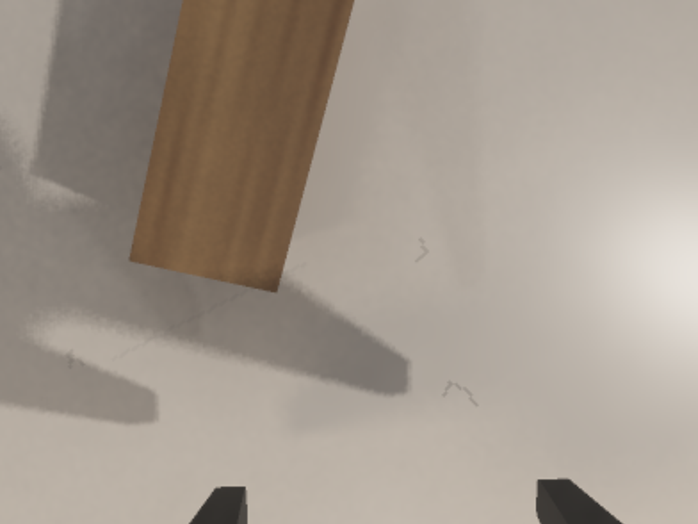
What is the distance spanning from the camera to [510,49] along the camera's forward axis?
0.399 ft

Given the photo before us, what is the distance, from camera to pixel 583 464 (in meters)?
0.150

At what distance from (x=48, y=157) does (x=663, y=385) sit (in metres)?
0.125

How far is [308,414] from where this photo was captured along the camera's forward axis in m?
0.137

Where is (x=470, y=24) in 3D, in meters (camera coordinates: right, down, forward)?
(0.020, -0.040, 0.119)

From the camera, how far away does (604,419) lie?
147 millimetres

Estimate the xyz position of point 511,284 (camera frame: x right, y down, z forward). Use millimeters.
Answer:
(30, 4, 135)

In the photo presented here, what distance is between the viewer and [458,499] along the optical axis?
14.8cm

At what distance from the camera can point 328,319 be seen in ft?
0.432

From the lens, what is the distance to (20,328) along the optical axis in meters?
0.124

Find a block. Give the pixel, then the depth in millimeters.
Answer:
(244, 98), 95 millimeters

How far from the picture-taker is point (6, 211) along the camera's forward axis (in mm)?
117
